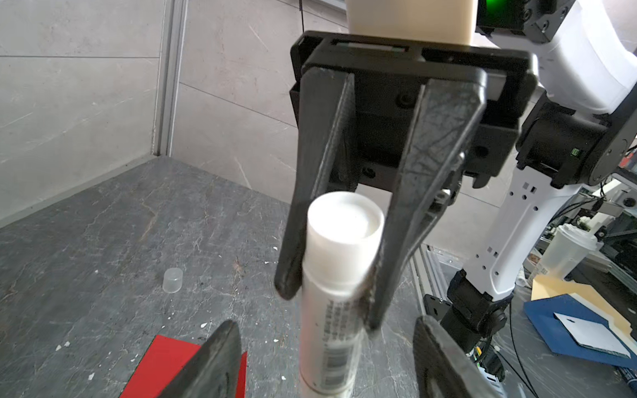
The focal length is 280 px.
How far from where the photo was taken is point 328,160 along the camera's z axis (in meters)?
0.097

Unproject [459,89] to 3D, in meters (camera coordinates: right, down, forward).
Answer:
(0.047, -0.034, 0.089)

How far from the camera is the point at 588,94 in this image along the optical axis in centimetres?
26.9

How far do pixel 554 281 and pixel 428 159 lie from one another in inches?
37.65

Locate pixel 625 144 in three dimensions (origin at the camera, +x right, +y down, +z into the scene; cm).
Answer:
(36.5, -6.1, 31.2)

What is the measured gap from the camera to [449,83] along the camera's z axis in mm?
91

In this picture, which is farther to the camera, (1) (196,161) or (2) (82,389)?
(1) (196,161)

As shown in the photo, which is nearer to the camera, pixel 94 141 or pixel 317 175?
pixel 317 175

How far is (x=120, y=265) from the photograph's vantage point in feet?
1.470

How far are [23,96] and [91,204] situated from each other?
0.616 feet

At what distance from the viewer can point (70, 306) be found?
377 millimetres

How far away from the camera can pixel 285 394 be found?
1.224ft

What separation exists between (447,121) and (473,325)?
478mm

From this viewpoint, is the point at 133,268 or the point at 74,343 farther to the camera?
the point at 133,268

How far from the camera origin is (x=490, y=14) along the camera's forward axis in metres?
0.172

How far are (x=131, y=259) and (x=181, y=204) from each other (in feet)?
0.560

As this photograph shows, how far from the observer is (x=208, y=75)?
0.708 m
